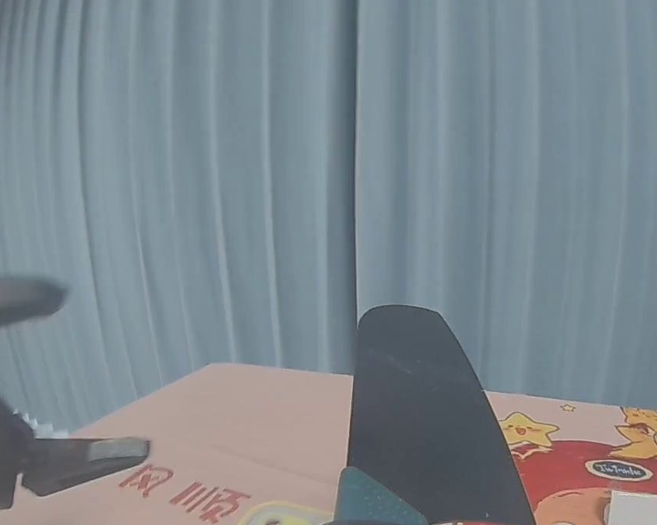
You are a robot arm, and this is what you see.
**Question:** how far apart the surface at (450, 122) and the surface at (399, 250)
Roughly is fine. Tell me briefly.
**Answer:** The estimated distance from the surface at (399, 250) to the surface at (450, 122) is 34 centimeters.

**Question:** Give me the depth of the surface at (440, 177). Roughly is fine. Tell me briefly.
**Answer:** The surface at (440, 177) appears at a camera distance of 97 centimeters.

**Question:** If I'm looking through this camera, how far away is the surface at (53, 389)? Roughly is fine. Tell me briefly.
**Answer:** The camera is separated from the surface at (53, 389) by 196 centimeters.

**Question:** In terms of distance from the camera, does the surface at (576, 431) exceed the surface at (399, 250)?
**Answer:** No.

**Question:** Estimate how far from the lens the surface at (584, 235) is. Roughly is fine. Tell me briefly.
**Answer:** In camera coordinates, the surface at (584, 235) has a depth of 86 centimeters.

**Question:** Depth of the surface at (450, 122) from the viewer? Roughly is fine. Tell me briefly.
**Answer:** The range from the camera to the surface at (450, 122) is 96 centimeters.

**Question:** what is distance between the surface at (576, 431) and the surface at (440, 177)
Roughly is fine. Tell me briefly.
**Answer:** The distance from the surface at (576, 431) to the surface at (440, 177) is 72 centimeters.

**Question:** is the camera less than 50 centimeters away from the surface at (385, 253)
**Answer:** No.

